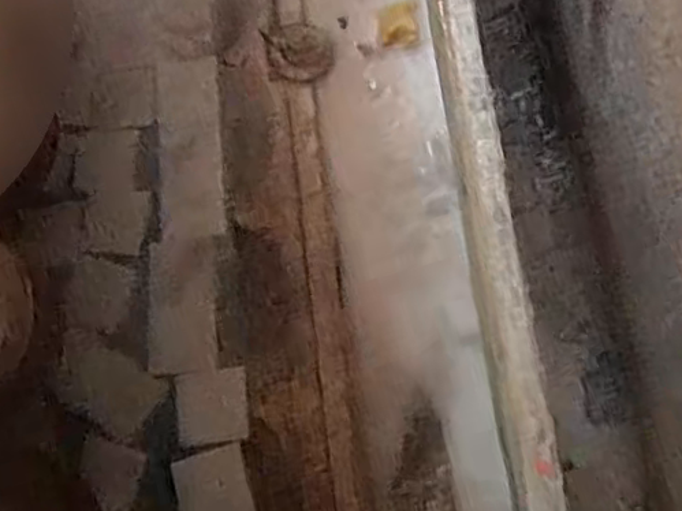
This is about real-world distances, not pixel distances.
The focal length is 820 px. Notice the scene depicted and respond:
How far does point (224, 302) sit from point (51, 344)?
119mm

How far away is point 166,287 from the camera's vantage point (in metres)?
0.57

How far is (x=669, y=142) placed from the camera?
1.600 ft

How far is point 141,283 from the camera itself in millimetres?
571

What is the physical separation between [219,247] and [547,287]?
1.289 feet

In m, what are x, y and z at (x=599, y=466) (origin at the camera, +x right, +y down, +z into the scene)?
(0.245, 0.200, 0.784)

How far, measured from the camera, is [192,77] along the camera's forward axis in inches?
24.09

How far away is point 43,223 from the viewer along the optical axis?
1.896 ft

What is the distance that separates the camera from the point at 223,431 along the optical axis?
53.8cm

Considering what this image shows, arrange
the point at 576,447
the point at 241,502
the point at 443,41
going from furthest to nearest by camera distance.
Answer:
1. the point at 576,447
2. the point at 241,502
3. the point at 443,41

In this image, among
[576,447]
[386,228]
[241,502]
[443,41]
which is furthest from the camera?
[576,447]

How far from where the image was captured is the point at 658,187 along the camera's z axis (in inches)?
21.10

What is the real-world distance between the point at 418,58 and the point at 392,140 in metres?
0.06

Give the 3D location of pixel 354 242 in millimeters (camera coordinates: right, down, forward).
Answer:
(10, -9, 574)

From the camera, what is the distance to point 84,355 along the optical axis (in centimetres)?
55.0

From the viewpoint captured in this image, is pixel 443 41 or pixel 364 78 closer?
pixel 443 41

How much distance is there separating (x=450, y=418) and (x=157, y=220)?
246 millimetres

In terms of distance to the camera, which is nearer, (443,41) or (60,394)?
(443,41)

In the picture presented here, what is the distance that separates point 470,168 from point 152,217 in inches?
10.00

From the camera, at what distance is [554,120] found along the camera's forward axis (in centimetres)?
86.8

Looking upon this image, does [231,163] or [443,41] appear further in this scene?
[231,163]

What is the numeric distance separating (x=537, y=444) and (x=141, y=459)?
0.27 meters

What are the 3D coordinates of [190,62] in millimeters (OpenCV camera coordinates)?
(-114, -147, 616)
